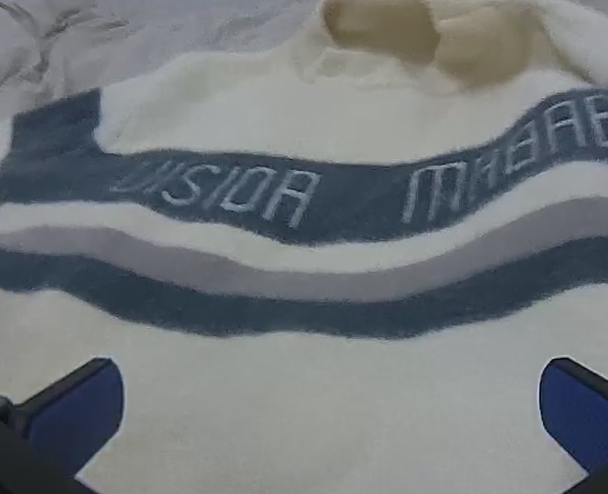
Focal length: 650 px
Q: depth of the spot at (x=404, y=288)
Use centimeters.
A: 31.2 centimeters
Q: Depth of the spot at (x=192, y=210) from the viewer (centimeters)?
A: 40.1 centimeters
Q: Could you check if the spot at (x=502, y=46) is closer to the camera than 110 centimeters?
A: Yep
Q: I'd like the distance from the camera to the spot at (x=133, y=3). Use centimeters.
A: 147.6 centimeters
